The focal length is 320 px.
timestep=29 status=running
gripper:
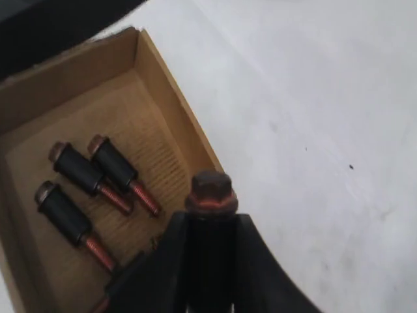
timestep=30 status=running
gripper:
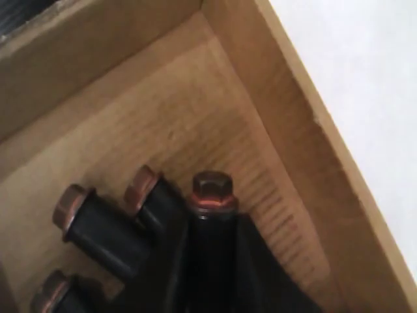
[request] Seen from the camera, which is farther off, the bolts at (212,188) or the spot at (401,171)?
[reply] Of the bolts at (212,188) and the spot at (401,171), the more remote from the camera is the spot at (401,171).
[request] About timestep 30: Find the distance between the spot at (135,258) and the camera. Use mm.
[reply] From where the picture was taken, the spot at (135,258) is about 156 millimeters away.
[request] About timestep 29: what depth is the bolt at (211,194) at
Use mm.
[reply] Measured from the camera, the bolt at (211,194) is 106 millimeters away.
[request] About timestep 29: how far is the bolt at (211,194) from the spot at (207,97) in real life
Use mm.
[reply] The straight-line distance between the spot at (207,97) and the bolt at (211,194) is 253 millimeters.
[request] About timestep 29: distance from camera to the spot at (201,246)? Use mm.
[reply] The camera sees the spot at (201,246) at a depth of 105 millimeters.
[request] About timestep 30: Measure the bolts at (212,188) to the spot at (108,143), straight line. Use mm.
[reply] A string stretched from the bolts at (212,188) to the spot at (108,143) would measure 106 millimeters.
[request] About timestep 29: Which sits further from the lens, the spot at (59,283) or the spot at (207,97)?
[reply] In terms of distance to the camera, between the spot at (207,97) and the spot at (59,283) the larger belongs to the spot at (207,97).
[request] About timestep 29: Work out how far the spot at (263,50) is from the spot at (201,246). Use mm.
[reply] The 3D distance between the spot at (263,50) and the spot at (201,246) comes to 340 millimeters.
